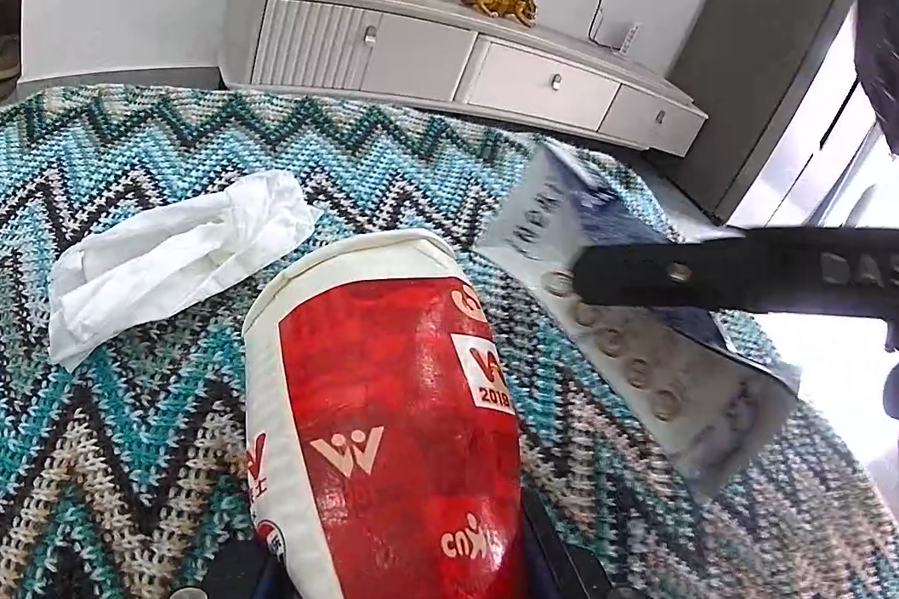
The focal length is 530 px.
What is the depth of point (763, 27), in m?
1.359
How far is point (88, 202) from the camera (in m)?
0.183
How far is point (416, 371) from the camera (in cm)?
10.6
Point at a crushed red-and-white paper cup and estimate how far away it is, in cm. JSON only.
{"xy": [389, 457], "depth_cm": 9.5}
